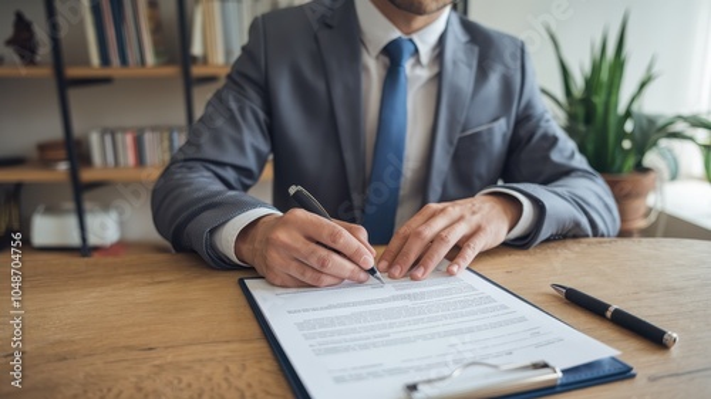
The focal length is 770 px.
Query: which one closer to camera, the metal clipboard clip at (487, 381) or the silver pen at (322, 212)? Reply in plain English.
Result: Depth-wise, of the metal clipboard clip at (487, 381) and the silver pen at (322, 212), the nearer is the metal clipboard clip.
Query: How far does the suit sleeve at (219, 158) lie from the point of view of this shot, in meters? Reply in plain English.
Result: The suit sleeve at (219, 158) is at a depth of 1.075 m.
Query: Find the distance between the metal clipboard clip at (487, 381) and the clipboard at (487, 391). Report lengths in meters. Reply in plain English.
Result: The 3D distance between the metal clipboard clip at (487, 381) and the clipboard at (487, 391) comes to 0.010 m.
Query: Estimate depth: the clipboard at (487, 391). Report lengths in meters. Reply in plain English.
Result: The distance from the camera to the clipboard at (487, 391) is 0.558 m.
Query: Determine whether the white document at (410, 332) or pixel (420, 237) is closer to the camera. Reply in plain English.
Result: Between pixel (420, 237) and the white document at (410, 332), the nearer to the camera turns out to be the white document at (410, 332).
